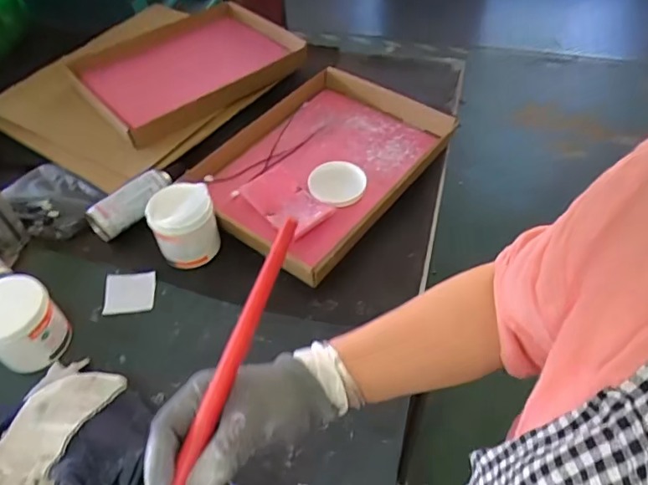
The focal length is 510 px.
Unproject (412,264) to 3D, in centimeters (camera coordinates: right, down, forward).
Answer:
(13.8, 3.5, 79.4)

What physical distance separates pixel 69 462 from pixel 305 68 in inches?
33.24

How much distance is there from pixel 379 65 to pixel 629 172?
0.895 m

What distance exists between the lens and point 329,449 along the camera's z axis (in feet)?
2.002

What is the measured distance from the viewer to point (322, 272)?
75.7 cm

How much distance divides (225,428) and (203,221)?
0.453 m

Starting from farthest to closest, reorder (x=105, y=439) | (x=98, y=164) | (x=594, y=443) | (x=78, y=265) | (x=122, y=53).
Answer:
(x=122, y=53) → (x=98, y=164) → (x=78, y=265) → (x=105, y=439) → (x=594, y=443)

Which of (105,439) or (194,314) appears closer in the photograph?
(105,439)

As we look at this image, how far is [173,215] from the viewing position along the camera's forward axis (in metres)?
0.739

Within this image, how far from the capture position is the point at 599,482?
20.2cm

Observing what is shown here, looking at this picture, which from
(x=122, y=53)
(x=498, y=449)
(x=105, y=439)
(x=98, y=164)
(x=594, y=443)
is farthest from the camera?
(x=122, y=53)

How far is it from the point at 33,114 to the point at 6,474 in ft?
2.269

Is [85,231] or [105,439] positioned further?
[85,231]

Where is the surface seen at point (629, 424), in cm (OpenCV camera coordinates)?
(11.8, 7.0, 19.6)

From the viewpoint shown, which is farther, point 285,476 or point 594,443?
point 285,476

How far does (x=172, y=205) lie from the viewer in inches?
29.40

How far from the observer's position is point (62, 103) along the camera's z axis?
983mm

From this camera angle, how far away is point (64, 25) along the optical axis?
130.6 cm

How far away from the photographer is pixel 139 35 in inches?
53.39

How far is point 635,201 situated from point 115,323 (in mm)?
691

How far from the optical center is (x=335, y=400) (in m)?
0.398

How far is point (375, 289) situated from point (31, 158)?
27.69 inches

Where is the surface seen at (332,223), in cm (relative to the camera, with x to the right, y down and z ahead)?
(1.4, -3.1, 83.2)
